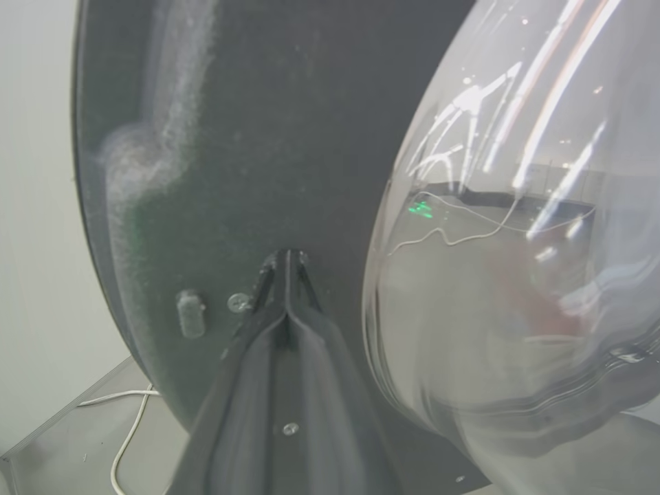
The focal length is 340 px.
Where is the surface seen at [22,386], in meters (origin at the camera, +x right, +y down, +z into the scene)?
(-0.558, 0.254, 0.556)

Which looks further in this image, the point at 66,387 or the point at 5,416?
the point at 66,387

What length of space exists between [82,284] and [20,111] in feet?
1.055

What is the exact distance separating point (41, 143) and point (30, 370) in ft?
1.352

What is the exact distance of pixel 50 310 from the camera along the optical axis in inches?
22.24

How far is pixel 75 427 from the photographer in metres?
0.692

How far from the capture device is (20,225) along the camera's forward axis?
48.3 cm

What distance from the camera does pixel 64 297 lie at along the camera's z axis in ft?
1.912

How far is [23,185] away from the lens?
47.0cm

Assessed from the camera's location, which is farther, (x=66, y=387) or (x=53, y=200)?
(x=66, y=387)

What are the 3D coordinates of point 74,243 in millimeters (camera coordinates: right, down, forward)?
(-462, -8, 567)

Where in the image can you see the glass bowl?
(552, 276)

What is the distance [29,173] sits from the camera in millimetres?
472

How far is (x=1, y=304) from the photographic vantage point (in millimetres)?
490

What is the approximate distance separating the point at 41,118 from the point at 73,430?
652 mm

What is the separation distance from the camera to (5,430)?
0.547 meters

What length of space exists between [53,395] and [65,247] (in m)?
0.311
